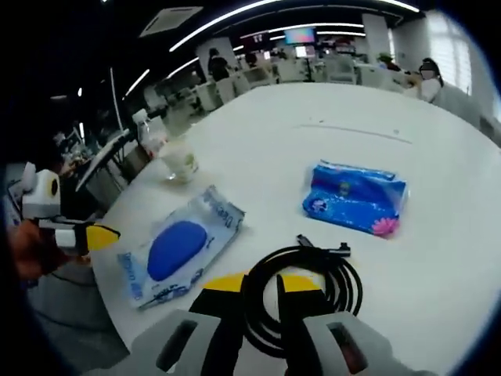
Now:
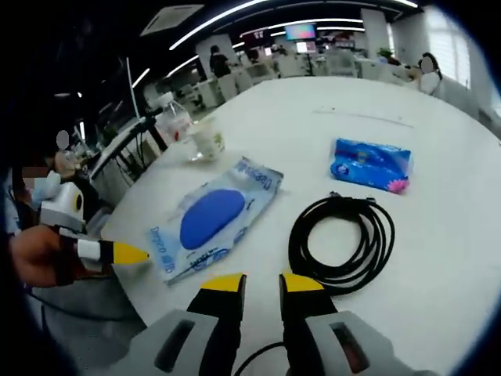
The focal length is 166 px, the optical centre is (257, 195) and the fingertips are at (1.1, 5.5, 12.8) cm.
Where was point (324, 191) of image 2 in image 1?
[292, 232]
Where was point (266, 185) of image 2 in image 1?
[227, 222]
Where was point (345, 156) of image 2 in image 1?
[324, 187]
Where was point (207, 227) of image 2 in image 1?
[170, 260]
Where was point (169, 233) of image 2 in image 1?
[139, 261]
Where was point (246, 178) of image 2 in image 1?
[210, 210]
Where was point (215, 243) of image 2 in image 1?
[176, 279]
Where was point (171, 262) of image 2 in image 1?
[139, 290]
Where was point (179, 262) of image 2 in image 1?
[146, 291]
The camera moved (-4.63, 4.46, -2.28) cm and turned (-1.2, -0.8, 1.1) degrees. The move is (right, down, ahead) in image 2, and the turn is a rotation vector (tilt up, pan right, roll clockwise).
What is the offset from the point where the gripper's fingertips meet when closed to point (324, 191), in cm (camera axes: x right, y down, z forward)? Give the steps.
Match in image 1: (292, 232)
Lens distortion: small
With the camera's turn undone = (292, 232) rotated by (1.2, 0.8, -1.1) degrees = (295, 228)
Disparity in y = 228 - 191 = 37 px
Pixels from centre = 228 - 195 = 33 px
Depth = (focal length * move down - pixels from centre * move ahead) / disparity = (166 * 4.46 - 33 * (-2.28)) / 37 = (740.36 - (-75.24)) / 37 = 815.6 / 37 = 22.0 cm
Right of the camera: about 9.4 cm
Down from the camera: about -0.5 cm
From the fingertips = (right, down, depth) - fingertips = (9.4, -0.5, 22.0) - (1.1, 5.5, 12.8) = (8.3, -6.0, 9.2) cm
Would the fingertips close on that exact spot? no
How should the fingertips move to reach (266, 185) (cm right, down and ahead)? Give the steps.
Match in image 1: (227, 222)
Lens distortion: small
With the camera's turn undone = (227, 222) rotated by (1.2, 0.8, -1.1) degrees = (230, 219)
Disparity in x = 230 - 266 = -36 px
Pixels from centre = 230 - 257 = -27 px
Depth = (focal length * move right - pixels from centre * move ahead) / disparity = (166 * (-4.63) - (-27) * (-2.28)) / (-36) = (-768.58 - 61.56) / (-36) = -830.14 / (-36) = 23.1 cm
Right of the camera = (x - centre x) * depth / focal length = (266 - 257) * 23.1 / 166 = 1.3 cm
Down from the camera = (y - centre y) * depth / focal length = (185 - 195) * 23.1 / 166 = -1.4 cm
From the fingertips = (right, down, depth) - fingertips = (1.3, -1.4, 23.1) - (1.1, 5.5, 12.8) = (0.2, -6.9, 10.3) cm
Would the fingertips close on that exact spot? no
